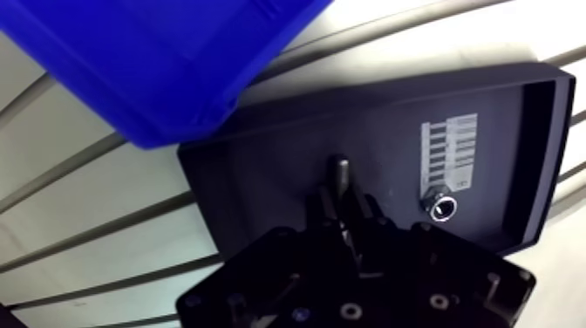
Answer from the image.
farthest of the bolt at column 338, row 172 and the surface at column 97, row 233: surface at column 97, row 233
the surface at column 554, row 110 camera distance (millimetres): 136
closer one (the surface at column 430, row 66, the surface at column 405, row 184): surface at column 430, row 66
estimated depth of the surface at column 523, row 28 (millimetres): 141
the surface at column 228, row 16 depth (from camera) (millimetres): 138
